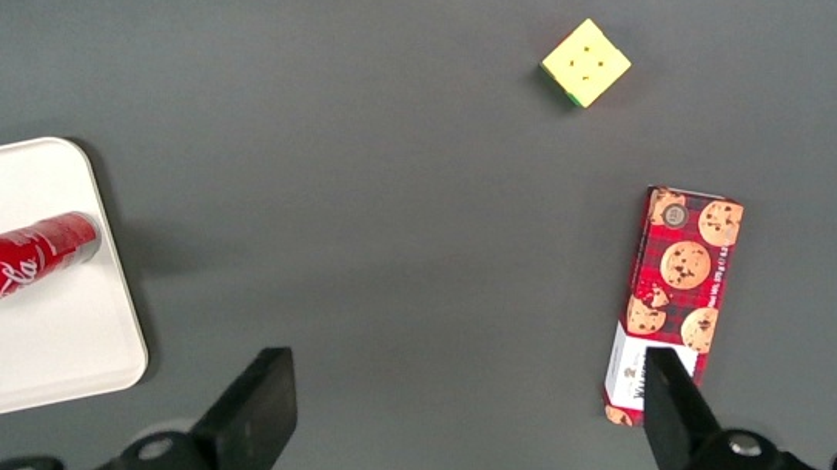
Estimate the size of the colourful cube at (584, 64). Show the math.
Physical size ~ 5.8 cm
Edges: (561, 87), (609, 41)
Size in the image = sqrt((609 - 561)**2 + (87 - 41)**2) = 66 px
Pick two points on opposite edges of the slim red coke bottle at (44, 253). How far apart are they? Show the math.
Physical size ~ 4.7 cm
Edges: (32, 225), (52, 270)
Size in the image = sqrt((52 - 32)**2 + (270 - 225)**2) = 49 px
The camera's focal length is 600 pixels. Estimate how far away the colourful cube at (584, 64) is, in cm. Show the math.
Depth = focal length * physical size / size in the image = 600 * 5.8 / 66 = 52.7 cm
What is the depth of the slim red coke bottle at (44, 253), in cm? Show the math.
Depth = focal length * physical size / size in the image = 600 * 4.7 / 49 = 57.6 cm
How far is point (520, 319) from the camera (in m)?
0.616
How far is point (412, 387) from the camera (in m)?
0.625
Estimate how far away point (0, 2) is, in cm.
56.5
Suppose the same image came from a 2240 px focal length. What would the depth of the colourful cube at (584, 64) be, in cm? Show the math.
Depth = focal length * physical size / size in the image = 2240 * 5.8 / 66 = 196.8 cm
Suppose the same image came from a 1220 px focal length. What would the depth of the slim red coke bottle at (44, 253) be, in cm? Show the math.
Depth = focal length * physical size / size in the image = 1220 * 4.7 / 49 = 117.0 cm
